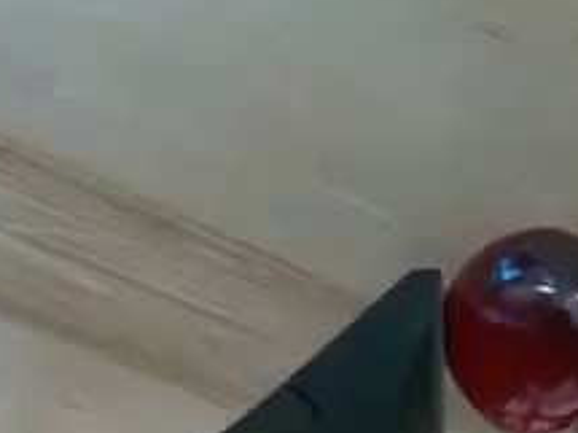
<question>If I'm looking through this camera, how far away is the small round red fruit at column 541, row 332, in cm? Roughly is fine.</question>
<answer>It's roughly 10 cm from the lens.</answer>
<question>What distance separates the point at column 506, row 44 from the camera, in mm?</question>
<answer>The camera is 100 mm from the point at column 506, row 44.</answer>
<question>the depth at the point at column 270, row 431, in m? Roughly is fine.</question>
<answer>The point at column 270, row 431 sits about 0.07 m away.</answer>
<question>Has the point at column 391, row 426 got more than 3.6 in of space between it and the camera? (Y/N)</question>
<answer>N</answer>
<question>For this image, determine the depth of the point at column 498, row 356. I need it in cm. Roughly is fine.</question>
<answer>That's 10 cm.</answer>
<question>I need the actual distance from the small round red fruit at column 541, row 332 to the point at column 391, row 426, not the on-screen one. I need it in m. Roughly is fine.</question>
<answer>0.04 m</answer>
